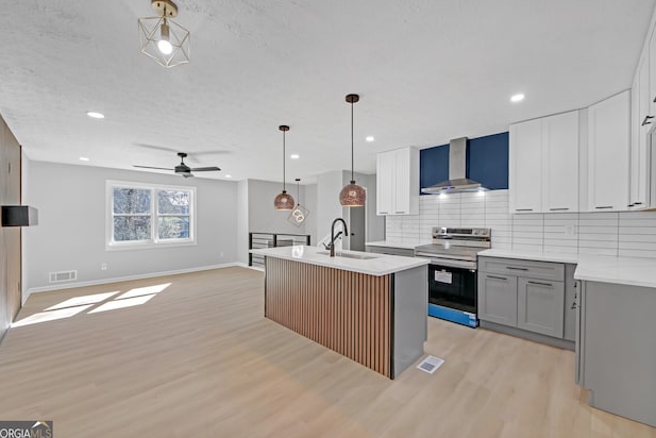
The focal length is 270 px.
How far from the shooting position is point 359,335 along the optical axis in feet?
8.50

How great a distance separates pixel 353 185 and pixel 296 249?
4.91 feet

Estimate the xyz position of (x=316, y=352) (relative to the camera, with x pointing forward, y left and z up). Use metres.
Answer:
(2.80, 0.12, -1.36)

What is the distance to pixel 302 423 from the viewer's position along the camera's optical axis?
182 centimetres

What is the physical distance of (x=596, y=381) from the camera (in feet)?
6.56

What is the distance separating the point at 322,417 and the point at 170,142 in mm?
4039

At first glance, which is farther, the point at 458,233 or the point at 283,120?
the point at 458,233

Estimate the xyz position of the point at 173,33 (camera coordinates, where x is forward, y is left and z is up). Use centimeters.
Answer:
(164, 94, 113)

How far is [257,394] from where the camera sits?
2124 millimetres

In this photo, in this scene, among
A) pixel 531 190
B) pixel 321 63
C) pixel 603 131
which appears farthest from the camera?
pixel 531 190

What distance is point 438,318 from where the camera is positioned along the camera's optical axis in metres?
3.71

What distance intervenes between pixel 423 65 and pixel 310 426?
2.66 metres

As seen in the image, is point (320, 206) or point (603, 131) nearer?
point (603, 131)

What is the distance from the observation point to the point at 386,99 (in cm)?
263

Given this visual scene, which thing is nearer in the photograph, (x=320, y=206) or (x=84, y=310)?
(x=84, y=310)

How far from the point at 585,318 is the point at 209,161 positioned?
5694mm

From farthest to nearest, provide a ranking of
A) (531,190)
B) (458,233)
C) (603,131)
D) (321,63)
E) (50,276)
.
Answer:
(50,276) > (458,233) > (531,190) > (603,131) > (321,63)

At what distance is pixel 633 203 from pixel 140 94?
4.55 m

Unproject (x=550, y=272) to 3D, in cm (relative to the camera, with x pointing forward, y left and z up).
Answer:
(287, -232, -56)

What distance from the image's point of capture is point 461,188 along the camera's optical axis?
3687 mm

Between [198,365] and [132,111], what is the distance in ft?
8.76

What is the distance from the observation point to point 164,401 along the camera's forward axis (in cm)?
204

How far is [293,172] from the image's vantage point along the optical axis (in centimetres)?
671
